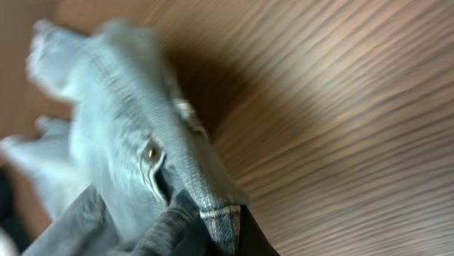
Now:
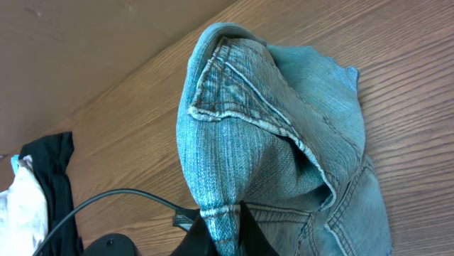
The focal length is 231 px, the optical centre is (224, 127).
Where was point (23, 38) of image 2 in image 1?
out of view
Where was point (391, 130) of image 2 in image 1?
[392, 56]
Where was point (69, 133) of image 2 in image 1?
[1, 168]
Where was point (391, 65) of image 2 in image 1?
out of view
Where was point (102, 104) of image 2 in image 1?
[16, 126]
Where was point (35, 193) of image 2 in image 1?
out of view
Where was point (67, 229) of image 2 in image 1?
out of view
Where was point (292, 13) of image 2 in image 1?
out of view
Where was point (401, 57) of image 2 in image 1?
out of view
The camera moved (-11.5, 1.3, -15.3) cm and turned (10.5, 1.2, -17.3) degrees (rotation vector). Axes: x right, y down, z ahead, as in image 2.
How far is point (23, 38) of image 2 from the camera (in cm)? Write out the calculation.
In image 1: out of view, so can't triangulate
Depth by eye ~ 41.7 cm
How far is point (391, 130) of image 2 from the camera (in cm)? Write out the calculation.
In image 1: (392, 56)
Lens distortion: small
Corrected for the turn = (392, 56) rotated by (-10.5, -1.2, 17.3) degrees = (389, 150)
Disparity in y = 150 - 130 = 20 px
Pixels from centre = 150 - 127 = 23 px
Depth = (focal length * move down - pixels from centre * move ahead) / disparity = (231 * 1.3 - 23 * (-15.3)) / 20 = (300.3 - (-351.9)) / 20 = 652.2 / 20 = 32.6 cm
